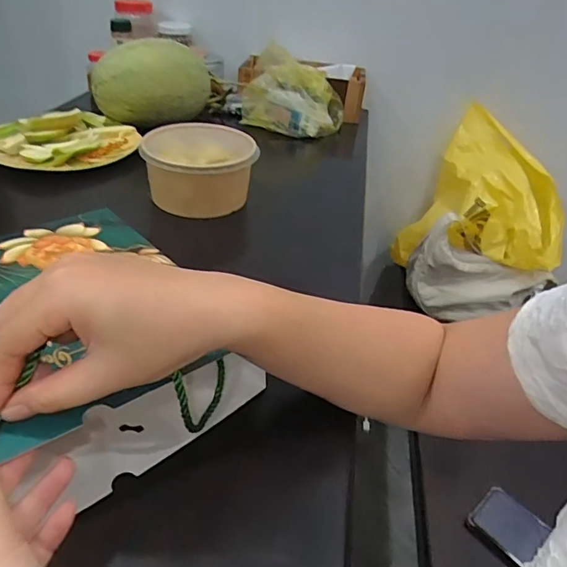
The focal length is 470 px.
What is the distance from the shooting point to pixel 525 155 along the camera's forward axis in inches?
37.84

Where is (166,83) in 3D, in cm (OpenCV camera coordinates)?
(-18.9, -32.2, 74.9)

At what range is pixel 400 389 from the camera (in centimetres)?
34.9

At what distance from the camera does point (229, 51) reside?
1.104 meters

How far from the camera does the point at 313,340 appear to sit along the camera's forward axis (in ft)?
0.986

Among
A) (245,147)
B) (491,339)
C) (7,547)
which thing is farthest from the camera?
(245,147)

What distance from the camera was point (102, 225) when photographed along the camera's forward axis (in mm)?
438

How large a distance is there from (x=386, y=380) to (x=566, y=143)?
4.206 feet

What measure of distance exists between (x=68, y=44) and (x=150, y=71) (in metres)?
0.553

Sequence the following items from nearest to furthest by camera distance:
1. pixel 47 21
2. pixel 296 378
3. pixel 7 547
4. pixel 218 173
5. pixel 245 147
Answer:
pixel 7 547 → pixel 296 378 → pixel 218 173 → pixel 245 147 → pixel 47 21

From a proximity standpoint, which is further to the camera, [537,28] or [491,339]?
[537,28]

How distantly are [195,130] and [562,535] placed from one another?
565 mm

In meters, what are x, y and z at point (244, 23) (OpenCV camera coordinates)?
(-0.083, -0.556, 0.997)

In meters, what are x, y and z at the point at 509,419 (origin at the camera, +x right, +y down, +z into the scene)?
(0.156, 0.094, 0.337)

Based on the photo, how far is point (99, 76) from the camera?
719 millimetres

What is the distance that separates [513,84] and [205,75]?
803 mm

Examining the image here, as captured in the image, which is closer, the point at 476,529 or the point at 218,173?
the point at 218,173

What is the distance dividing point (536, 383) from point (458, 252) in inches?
26.81

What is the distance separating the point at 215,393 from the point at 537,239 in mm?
743

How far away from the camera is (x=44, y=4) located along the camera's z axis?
1025mm

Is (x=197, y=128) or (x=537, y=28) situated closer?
(x=197, y=128)

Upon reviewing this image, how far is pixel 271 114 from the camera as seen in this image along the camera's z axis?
2.772ft

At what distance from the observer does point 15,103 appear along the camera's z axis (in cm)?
125.8
